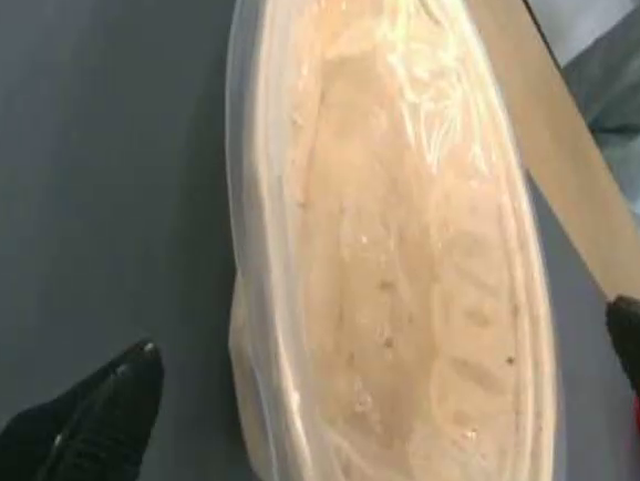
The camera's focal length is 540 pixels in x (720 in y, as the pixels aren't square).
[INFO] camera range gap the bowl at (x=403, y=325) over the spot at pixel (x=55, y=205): 5.6 centimeters
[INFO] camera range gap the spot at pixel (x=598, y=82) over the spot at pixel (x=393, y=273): 87.6 centimeters
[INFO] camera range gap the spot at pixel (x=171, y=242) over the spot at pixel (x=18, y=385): 4.4 centimeters
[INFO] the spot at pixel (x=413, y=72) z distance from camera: 22.3 centimeters
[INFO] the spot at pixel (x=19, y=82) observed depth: 14.7 centimeters
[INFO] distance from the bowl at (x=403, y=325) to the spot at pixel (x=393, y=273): 1.6 centimeters
